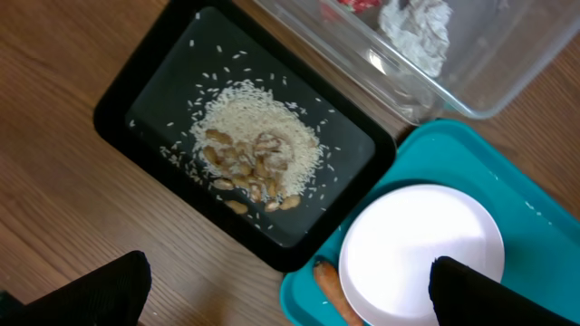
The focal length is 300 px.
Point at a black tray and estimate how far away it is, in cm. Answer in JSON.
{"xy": [149, 93], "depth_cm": 32.6}
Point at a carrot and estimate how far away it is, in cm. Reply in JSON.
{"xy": [327, 280], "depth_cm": 33.2}
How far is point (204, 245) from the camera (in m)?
0.355
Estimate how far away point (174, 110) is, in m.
0.328
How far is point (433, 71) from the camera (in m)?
0.292
